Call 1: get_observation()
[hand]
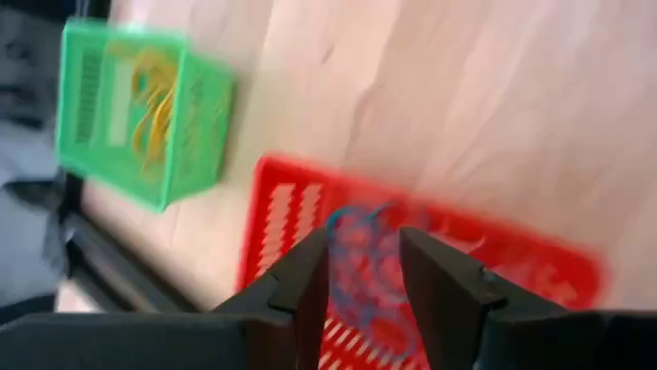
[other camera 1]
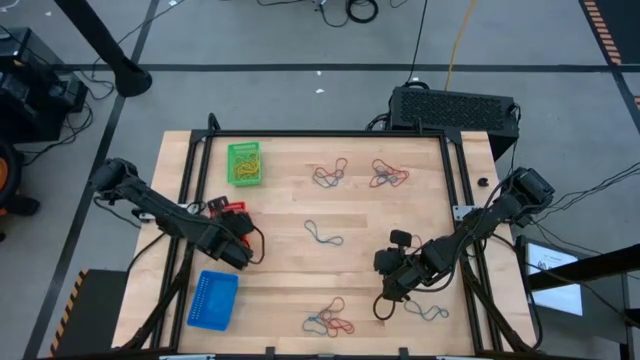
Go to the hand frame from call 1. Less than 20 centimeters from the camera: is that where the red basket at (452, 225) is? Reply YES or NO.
YES

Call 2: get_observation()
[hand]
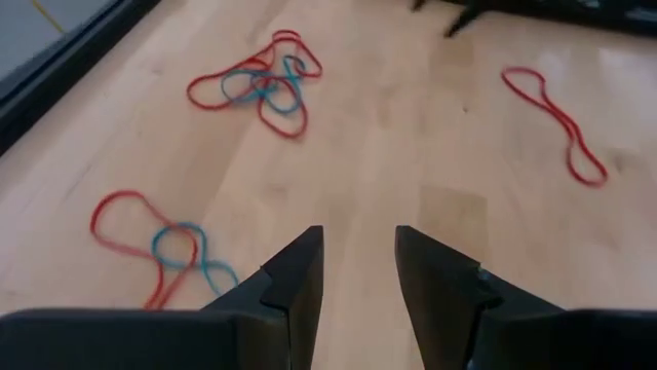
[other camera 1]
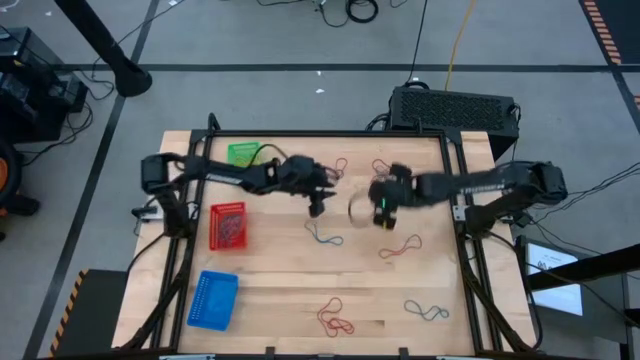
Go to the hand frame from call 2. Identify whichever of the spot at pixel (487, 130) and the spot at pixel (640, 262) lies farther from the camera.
the spot at pixel (487, 130)

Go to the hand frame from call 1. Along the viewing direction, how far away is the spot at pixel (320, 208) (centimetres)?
22 centimeters

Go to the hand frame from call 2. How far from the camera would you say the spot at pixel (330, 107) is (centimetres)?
29 centimeters

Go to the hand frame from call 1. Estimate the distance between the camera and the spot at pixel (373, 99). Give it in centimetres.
20 centimeters

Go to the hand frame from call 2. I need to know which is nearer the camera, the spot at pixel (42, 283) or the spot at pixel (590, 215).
the spot at pixel (42, 283)

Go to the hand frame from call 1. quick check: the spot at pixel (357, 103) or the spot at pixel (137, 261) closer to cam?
the spot at pixel (357, 103)

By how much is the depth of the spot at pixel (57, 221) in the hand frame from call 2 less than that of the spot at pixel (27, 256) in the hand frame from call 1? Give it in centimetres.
202 centimeters

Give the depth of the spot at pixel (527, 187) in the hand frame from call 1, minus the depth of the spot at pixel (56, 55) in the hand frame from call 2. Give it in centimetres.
-12 centimeters

